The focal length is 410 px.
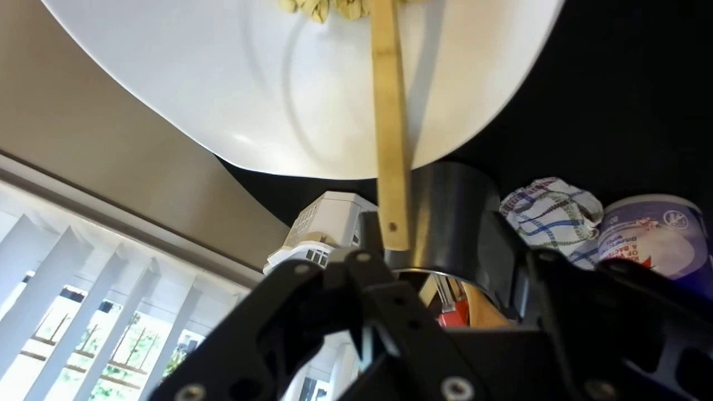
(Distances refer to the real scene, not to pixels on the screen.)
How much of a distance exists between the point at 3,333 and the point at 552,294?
0.738m

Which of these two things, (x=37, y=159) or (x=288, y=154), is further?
(x=37, y=159)

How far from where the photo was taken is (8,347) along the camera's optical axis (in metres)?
0.573

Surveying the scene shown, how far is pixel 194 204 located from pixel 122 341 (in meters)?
0.252

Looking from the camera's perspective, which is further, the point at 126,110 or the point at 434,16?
the point at 126,110

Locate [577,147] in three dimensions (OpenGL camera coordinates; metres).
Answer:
(0.228, 0.056, -0.427)

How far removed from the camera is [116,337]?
64.8cm

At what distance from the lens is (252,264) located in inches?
29.42

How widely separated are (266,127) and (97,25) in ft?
0.426

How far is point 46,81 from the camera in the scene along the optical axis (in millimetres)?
655

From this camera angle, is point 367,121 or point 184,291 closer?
point 367,121

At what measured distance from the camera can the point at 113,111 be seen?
68.8cm

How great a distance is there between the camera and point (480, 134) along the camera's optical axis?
44.6 centimetres

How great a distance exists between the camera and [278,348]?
0.106 meters

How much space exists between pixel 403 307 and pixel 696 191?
0.489m

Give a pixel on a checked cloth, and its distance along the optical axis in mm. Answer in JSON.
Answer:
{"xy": [551, 214], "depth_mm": 509}

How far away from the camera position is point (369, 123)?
336 mm

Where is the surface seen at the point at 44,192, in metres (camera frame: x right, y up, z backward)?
(-0.482, 0.013, -0.626)
